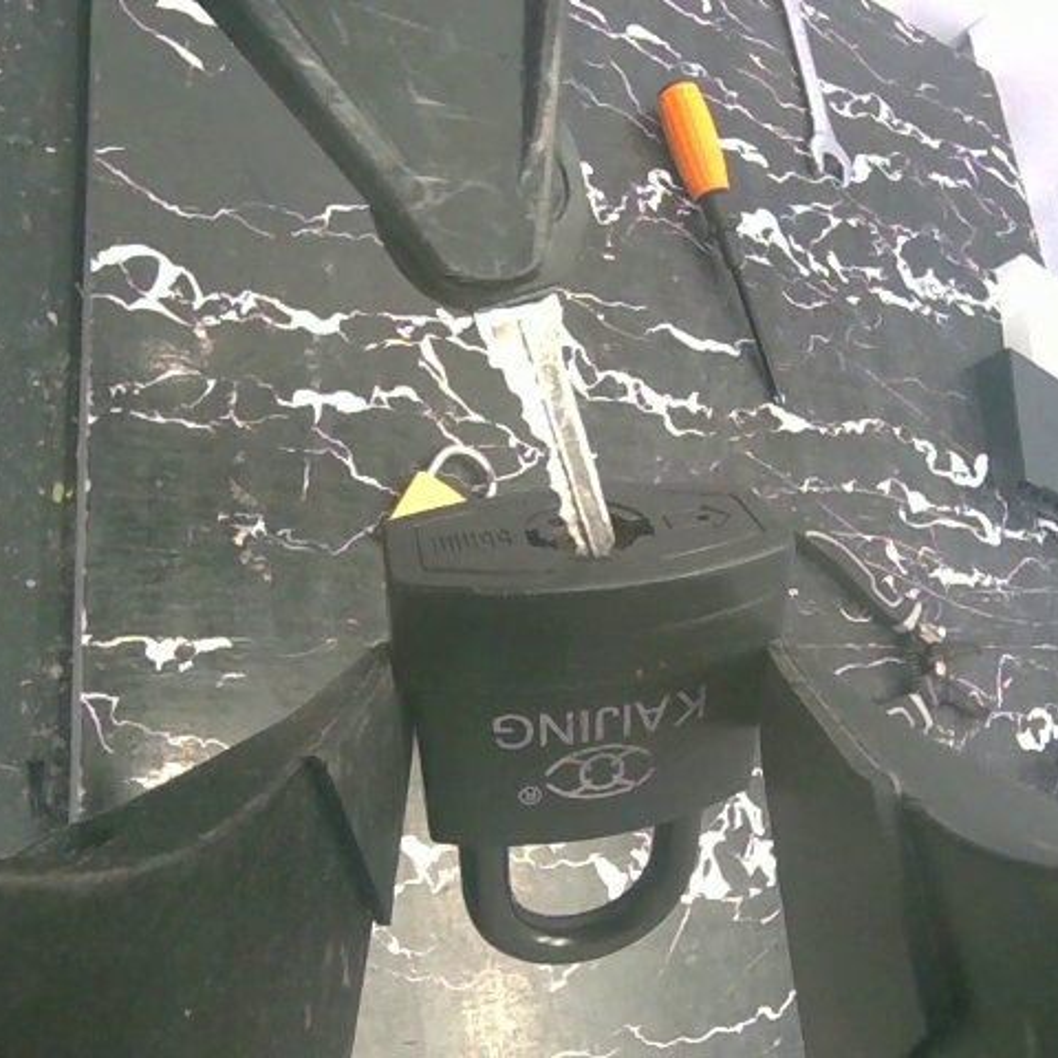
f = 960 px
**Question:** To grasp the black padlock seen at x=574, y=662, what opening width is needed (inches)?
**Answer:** 2 in

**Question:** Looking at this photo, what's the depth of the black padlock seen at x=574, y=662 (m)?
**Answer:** 0.13 m

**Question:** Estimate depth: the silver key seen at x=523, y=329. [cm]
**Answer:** 12 cm

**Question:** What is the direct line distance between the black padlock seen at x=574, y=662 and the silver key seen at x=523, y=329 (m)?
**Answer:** 0.04 m

